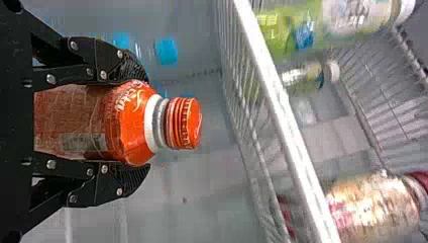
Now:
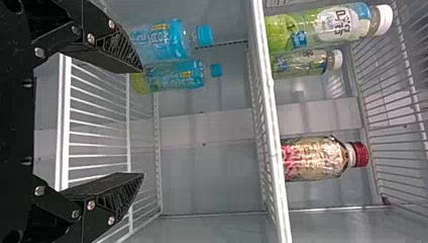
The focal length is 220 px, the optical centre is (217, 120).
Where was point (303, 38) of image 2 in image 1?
[308, 35]
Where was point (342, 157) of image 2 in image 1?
[413, 201]
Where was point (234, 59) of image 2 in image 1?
[208, 90]
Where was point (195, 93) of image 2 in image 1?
hidden
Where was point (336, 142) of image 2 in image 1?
[393, 177]
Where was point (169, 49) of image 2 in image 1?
hidden
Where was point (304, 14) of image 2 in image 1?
[302, 4]
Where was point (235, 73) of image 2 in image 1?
[211, 106]
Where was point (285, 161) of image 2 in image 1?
hidden
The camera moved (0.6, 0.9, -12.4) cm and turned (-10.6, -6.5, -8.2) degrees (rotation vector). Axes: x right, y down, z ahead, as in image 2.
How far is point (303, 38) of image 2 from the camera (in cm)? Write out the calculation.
Match in image 1: (308, 35)
Lens distortion: small
With the camera's turn undone = (308, 35) rotated by (10.6, 6.5, 8.2) degrees = (366, -5)
Disparity in x = 366 - 303 = 63 px
Pixels from centre = 366 - 217 = 149 px
Depth = (focal length * move right - pixels from centre * move ahead) / disparity = (220 * 0.6 - 149 * (-12.4)) / 63 = (132 - (-1847.6)) / 63 = 1979.6 / 63 = 31.4 cm
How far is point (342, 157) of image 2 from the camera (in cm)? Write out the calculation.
Match in image 1: (413, 201)
Lens distortion: small
With the camera's turn undone = (413, 201) rotated by (10.6, 6.5, 8.2) degrees = (436, 193)
Disparity in x = 436 - 342 = 94 px
Pixels from centre = 436 - 217 = 219 px
Depth = (focal length * move right - pixels from centre * move ahead) / disparity = (220 * 0.6 - 219 * (-12.4)) / 94 = (132 - (-2715.6)) / 94 = 2847.6 / 94 = 30.3 cm
